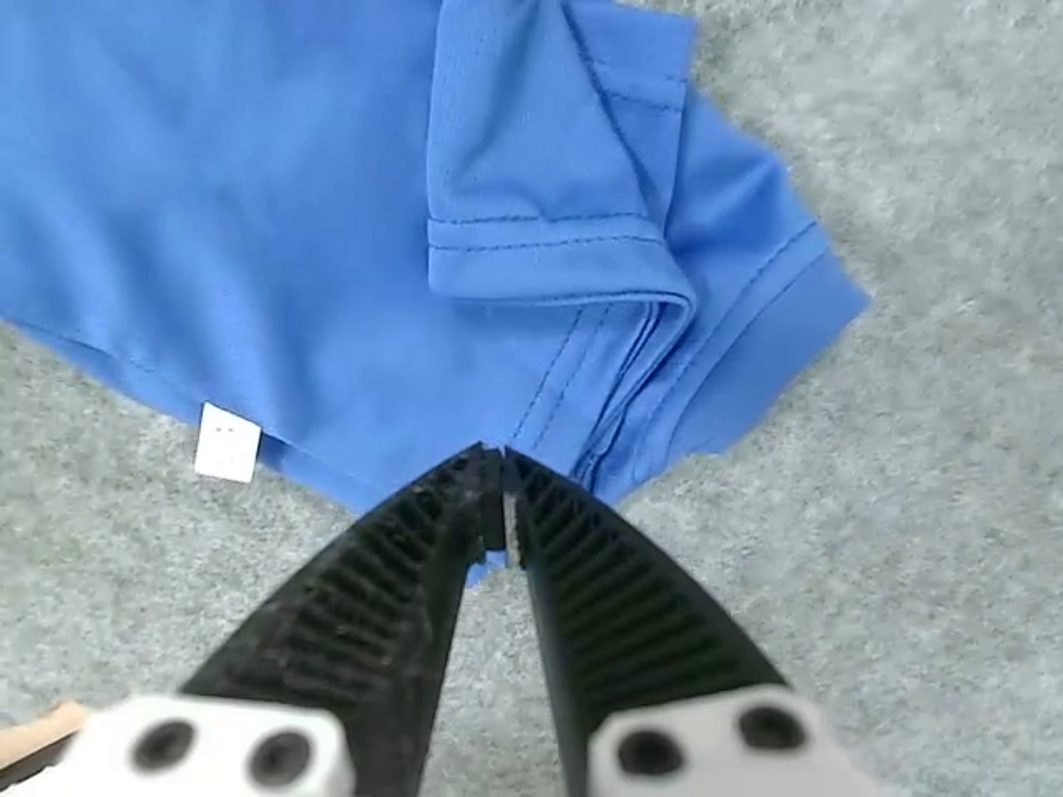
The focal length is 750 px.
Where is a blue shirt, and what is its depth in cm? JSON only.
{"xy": [251, 218], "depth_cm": 19.0}
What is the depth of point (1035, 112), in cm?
19.0
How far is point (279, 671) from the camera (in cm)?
8.5
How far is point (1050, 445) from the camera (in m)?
0.221
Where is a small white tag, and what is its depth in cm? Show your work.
Pixel: (226, 442)
Endpoints: (199, 438), (256, 449)
Size in pixels = √((256 − 199)² + (449 − 438)²) = 58 px
Actual size ≈ 1.6 cm
Depth = focal length × actual size / size in pixels = 750 × 1.6 / 58 = 20.7 cm
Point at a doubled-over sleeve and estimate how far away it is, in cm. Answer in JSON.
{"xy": [532, 185], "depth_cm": 17.9}
